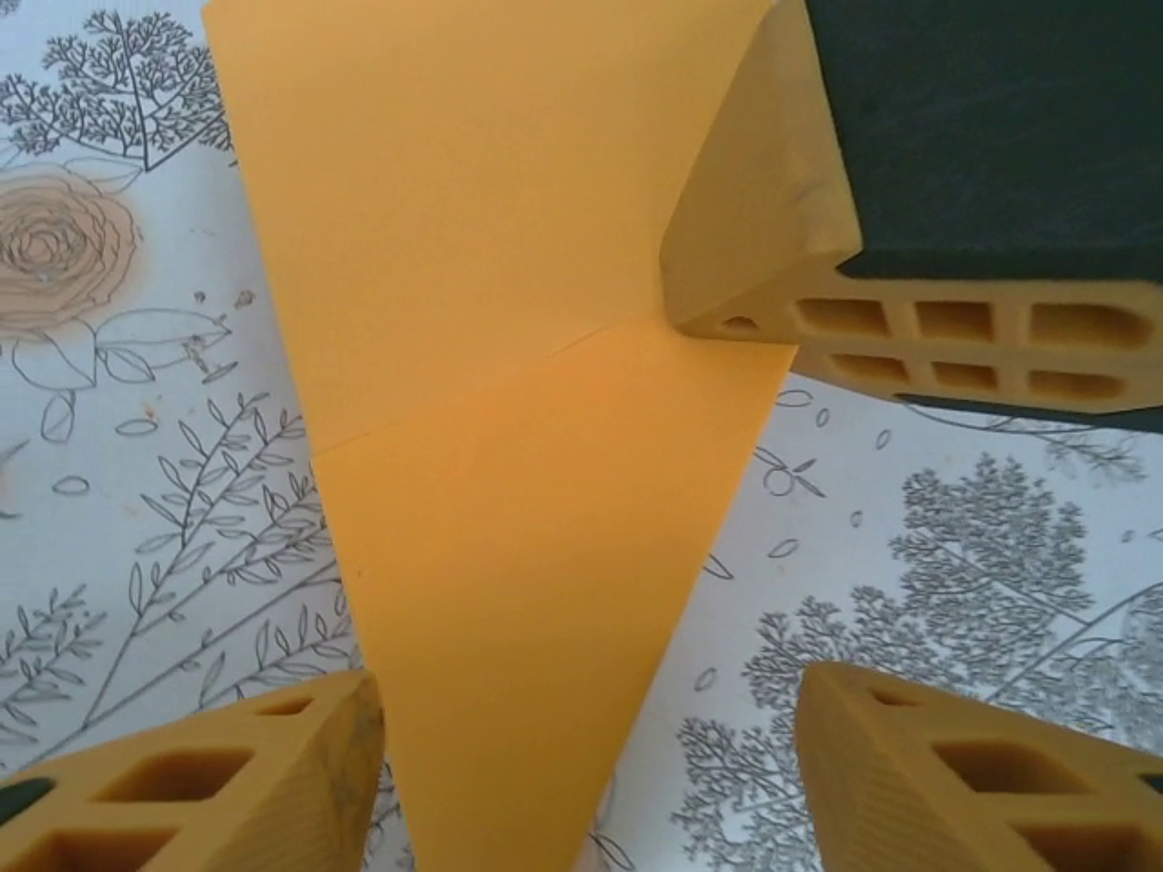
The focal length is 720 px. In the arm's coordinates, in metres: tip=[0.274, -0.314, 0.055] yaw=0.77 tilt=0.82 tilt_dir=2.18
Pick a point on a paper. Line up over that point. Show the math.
Paper: at (529, 600)
Where the gripper would land: (577, 702)
Offset right in the picture ≈ -0.007 m
Offset up in the picture ≈ 0.015 m
Picture right, in the arm's axes = (cos(yaw), sin(yaw)) = (cos(0.77), sin(0.77)) = (0.718, 0.696)
Picture up, in the arm's axes = (-sin(yaw), cos(yaw)) = (-0.696, 0.718)
Move = offset right × picture right + offset up × picture up = -0.007 × (0.718, 0.696) + 0.015 × (-0.696, 0.718) = (-0.015, 0.006) m
Goal = tip + move = (0.274, -0.314) + (-0.015, 0.006) = (0.259, -0.308) m
Length of the move = √((-0.015)² + 0.006²) = 0.016 m
Lined up to begin with (within 0.02 m)? 0.016 < 0.02, so yes
